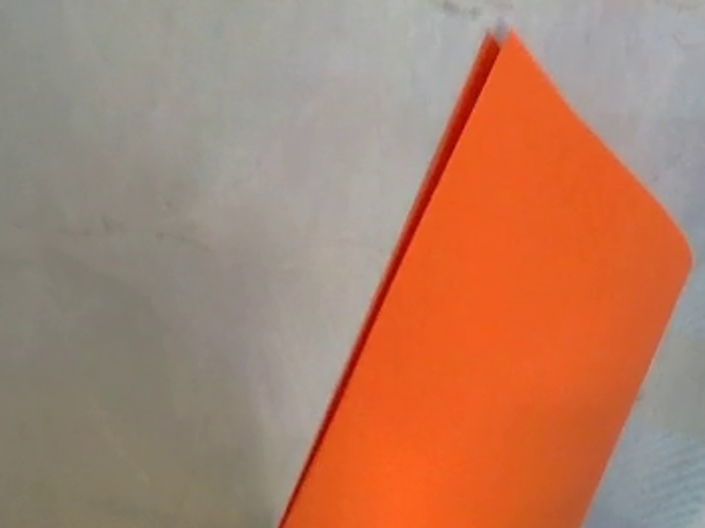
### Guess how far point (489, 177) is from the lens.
About 107 millimetres.

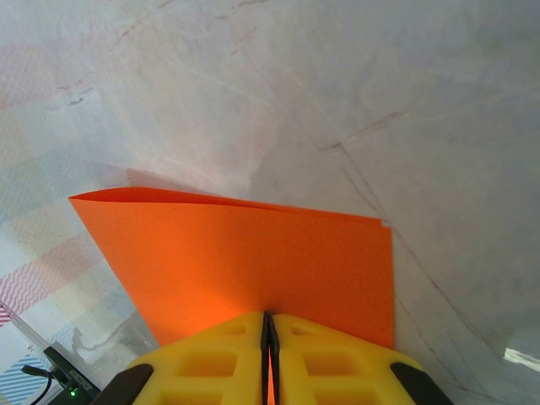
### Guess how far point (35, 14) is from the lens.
About 85 millimetres.

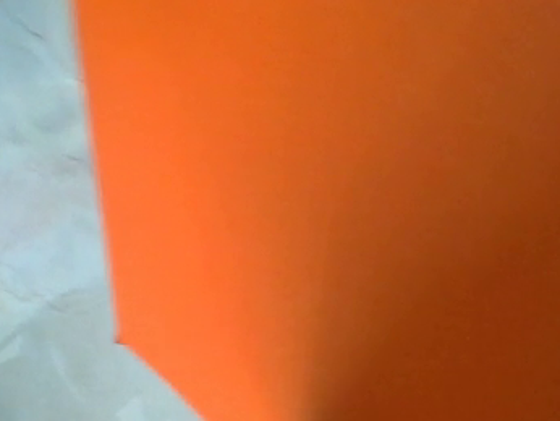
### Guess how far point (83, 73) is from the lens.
About 111 millimetres.

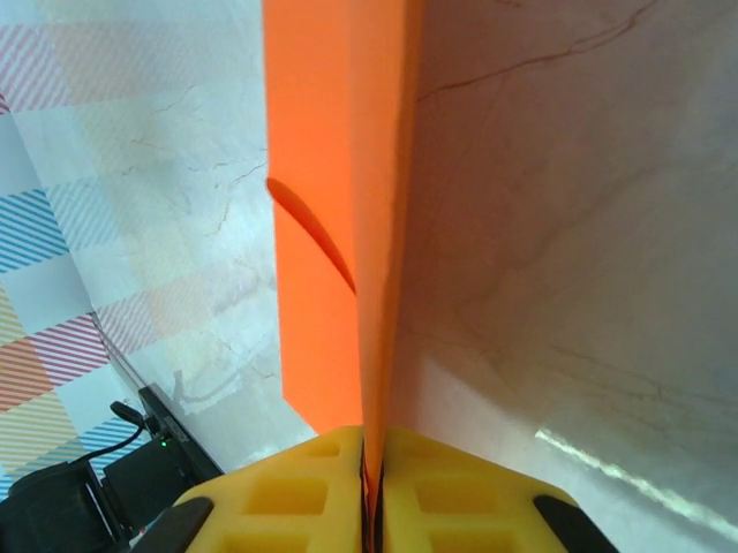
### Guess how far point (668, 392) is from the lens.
About 69 millimetres.

